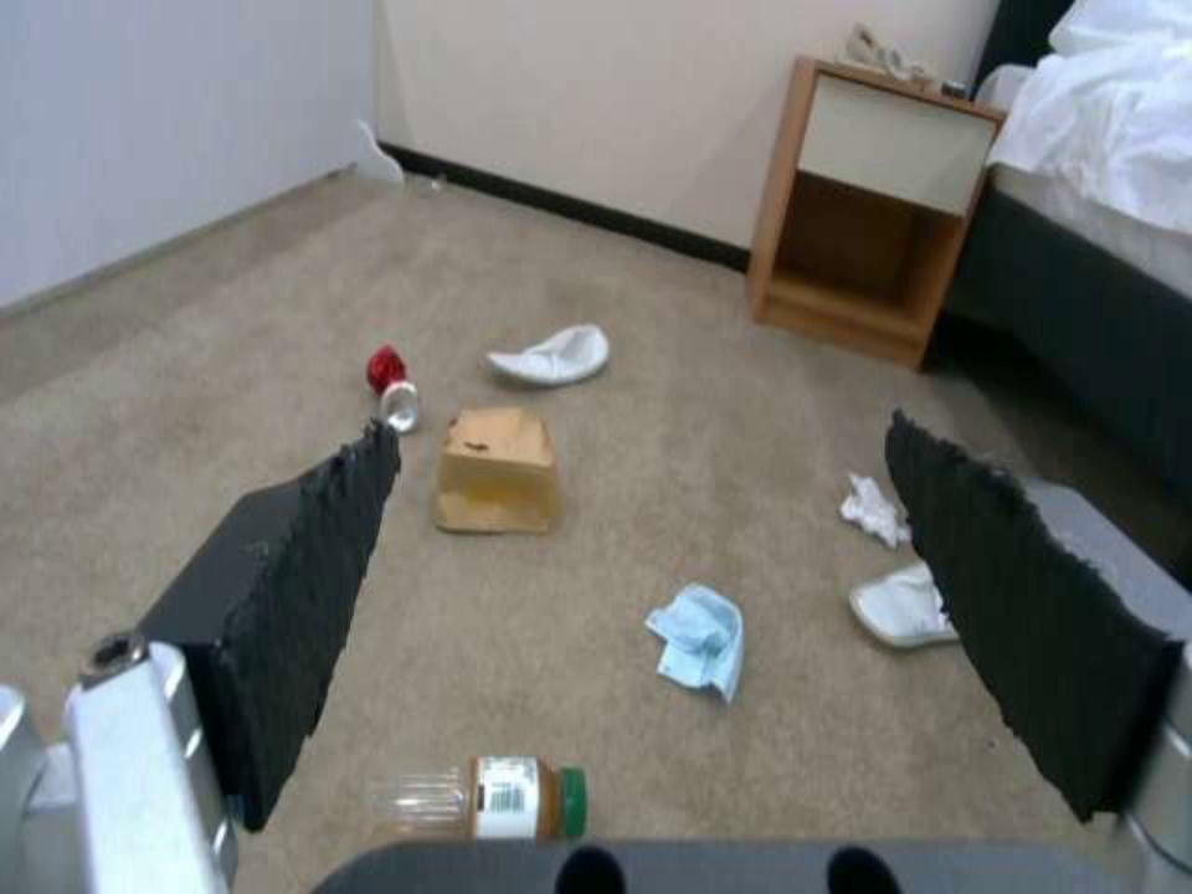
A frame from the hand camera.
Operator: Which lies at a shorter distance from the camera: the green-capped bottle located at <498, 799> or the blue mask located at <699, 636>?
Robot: the green-capped bottle
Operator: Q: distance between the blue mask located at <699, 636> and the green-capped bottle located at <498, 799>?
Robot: 28.0 centimetres
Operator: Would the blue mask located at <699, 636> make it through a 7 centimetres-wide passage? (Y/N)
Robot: N
